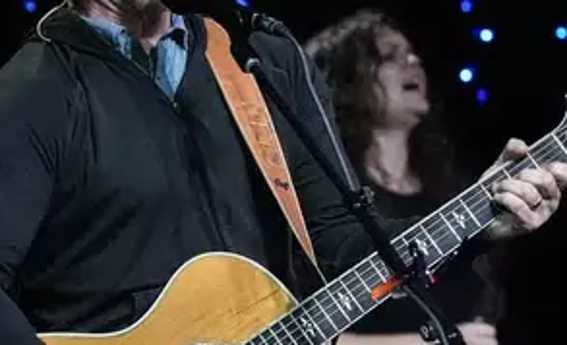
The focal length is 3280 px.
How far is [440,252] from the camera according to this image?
5931 mm

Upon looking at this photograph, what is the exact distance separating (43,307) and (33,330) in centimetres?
39

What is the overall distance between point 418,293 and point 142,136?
834 millimetres

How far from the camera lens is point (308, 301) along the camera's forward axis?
589cm

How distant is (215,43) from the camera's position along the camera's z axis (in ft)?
21.4

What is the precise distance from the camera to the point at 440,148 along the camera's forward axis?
28.4 ft

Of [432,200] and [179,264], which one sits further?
[432,200]

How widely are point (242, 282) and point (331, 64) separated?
2905mm

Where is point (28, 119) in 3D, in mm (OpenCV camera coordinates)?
(-466, -97, 5982)

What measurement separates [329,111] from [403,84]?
87.6 inches

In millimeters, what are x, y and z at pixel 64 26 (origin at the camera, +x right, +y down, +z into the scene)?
(-423, -283, 6357)

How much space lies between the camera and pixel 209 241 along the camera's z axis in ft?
19.9

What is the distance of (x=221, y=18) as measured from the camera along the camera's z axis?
5375mm

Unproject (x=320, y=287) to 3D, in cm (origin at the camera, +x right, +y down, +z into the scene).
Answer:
(7, 21, 607)

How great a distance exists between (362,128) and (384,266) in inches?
100

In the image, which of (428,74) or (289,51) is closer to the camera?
(289,51)

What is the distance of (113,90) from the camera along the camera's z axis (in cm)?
618

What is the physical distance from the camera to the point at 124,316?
5936 mm

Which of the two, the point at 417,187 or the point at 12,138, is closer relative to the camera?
the point at 12,138

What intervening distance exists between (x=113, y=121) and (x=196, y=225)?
0.25 metres

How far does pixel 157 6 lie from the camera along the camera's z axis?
6316mm
